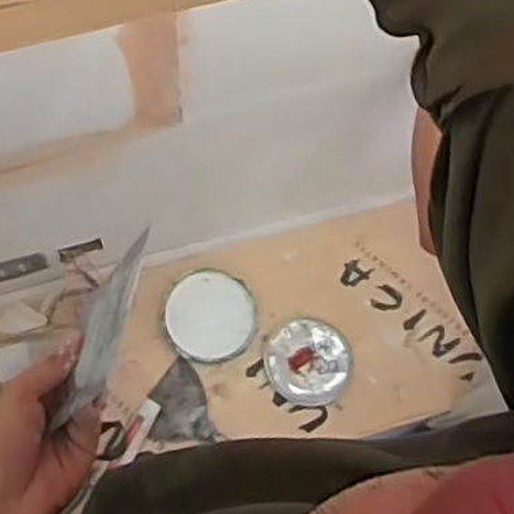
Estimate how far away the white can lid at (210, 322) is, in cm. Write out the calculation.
Endpoints: (210, 268), (210, 364)
Actual span ~ 17.5 cm
Span in the image = 364 - 268 = 96 px
Focal length ~ 770 px
Depth = focal length * actual span / span in the image = 770 * 17.5 / 96 = 140.4 cm
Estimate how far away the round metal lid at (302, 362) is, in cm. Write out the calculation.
Endpoints: (262, 361), (353, 361)
Actual span ~ 16.1 cm
Span in the image = 353 - 262 = 91 px
Depth = focal length * actual span / span in the image = 770 * 16.1 / 91 = 136.2 cm
